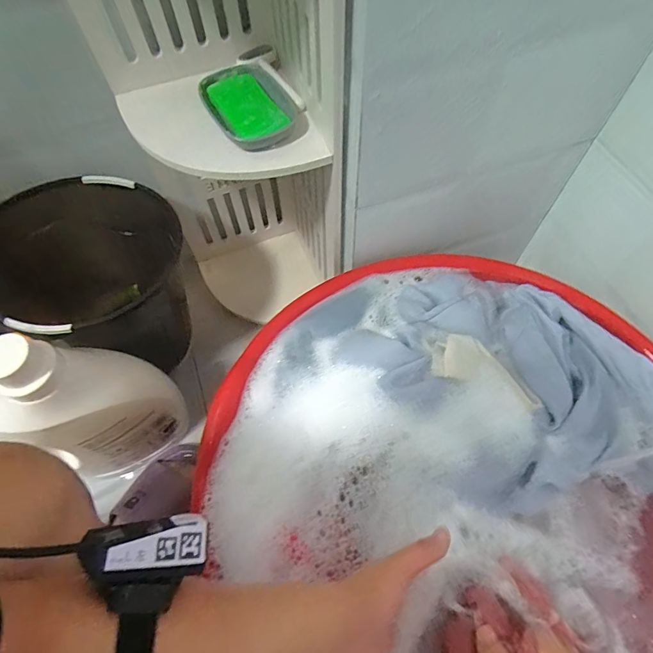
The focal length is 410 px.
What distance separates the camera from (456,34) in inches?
13.48

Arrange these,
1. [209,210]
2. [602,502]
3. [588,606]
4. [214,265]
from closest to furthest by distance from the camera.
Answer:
[588,606] < [602,502] < [209,210] < [214,265]

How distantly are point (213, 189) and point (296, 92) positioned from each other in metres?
0.240

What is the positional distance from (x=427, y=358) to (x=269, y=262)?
465 millimetres

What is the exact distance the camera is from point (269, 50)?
0.485 meters

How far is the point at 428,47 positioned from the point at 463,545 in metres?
0.442

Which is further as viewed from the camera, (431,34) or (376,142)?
(376,142)

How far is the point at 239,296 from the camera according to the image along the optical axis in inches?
34.31

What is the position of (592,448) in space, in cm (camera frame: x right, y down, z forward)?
(28.2, 12.9, 43.3)

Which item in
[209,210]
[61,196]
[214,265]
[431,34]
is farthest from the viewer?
[214,265]

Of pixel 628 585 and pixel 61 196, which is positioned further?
pixel 61 196

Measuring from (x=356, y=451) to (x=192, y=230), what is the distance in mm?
495

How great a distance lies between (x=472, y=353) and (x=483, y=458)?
11.8cm

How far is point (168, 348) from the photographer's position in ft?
2.087

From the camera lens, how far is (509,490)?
41.3 cm

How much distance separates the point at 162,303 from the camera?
1.830 ft

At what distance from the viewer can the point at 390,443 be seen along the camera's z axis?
1.477ft

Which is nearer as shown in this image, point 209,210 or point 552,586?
point 552,586

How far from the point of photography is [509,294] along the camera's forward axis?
0.535 metres

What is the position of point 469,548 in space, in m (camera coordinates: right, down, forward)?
(0.134, 0.207, 0.382)

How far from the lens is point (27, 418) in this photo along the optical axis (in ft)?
1.419

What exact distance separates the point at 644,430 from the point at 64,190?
0.794 meters

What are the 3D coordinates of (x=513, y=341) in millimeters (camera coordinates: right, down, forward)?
(218, 18, 477)
